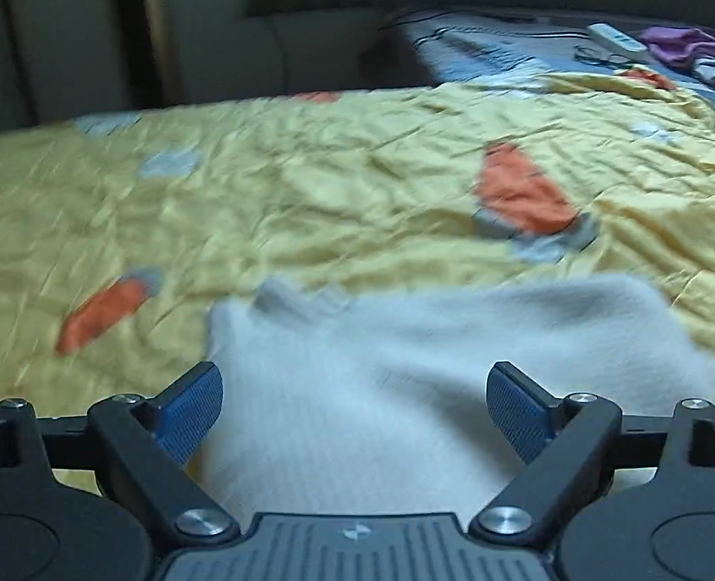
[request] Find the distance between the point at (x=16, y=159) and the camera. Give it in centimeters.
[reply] 56.7 centimeters
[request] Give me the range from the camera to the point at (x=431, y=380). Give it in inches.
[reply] 8.7 inches
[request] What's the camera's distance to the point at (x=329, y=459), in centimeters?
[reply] 18.9 centimeters
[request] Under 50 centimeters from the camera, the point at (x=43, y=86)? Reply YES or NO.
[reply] NO
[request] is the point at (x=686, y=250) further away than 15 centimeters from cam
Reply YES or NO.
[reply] YES
